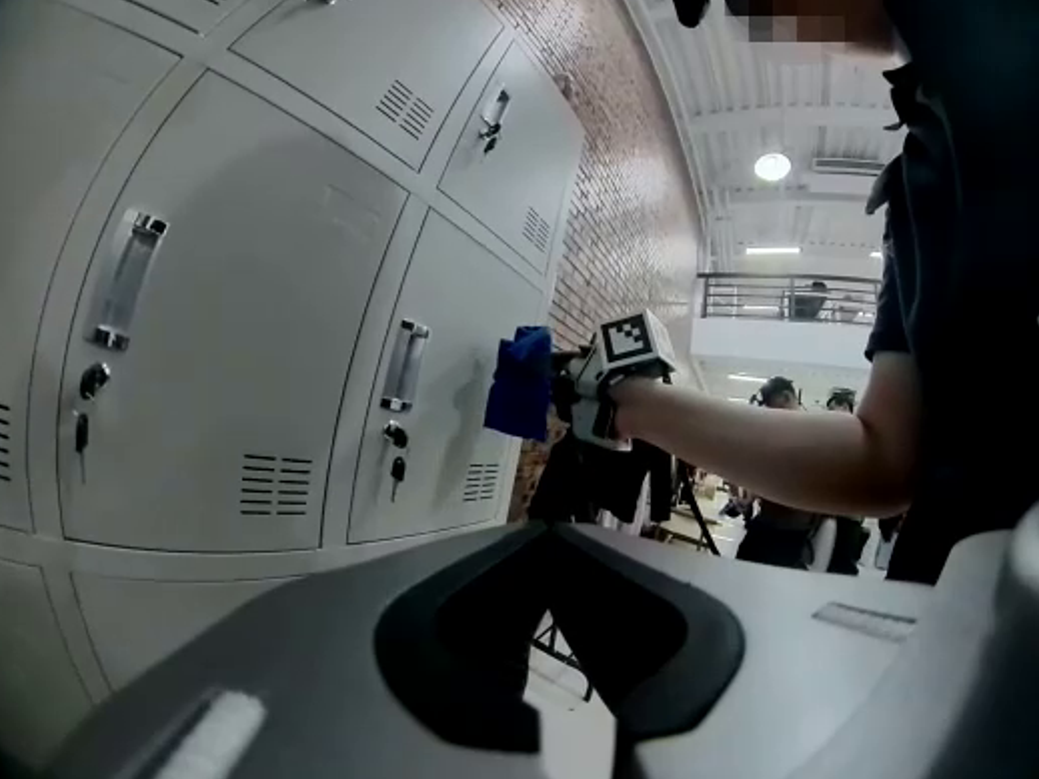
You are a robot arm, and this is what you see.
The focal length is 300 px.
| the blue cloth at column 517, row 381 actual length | 15.5 centimeters |
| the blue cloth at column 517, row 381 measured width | 8.1 centimeters |
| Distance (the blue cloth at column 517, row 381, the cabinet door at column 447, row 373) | 9.6 centimeters |
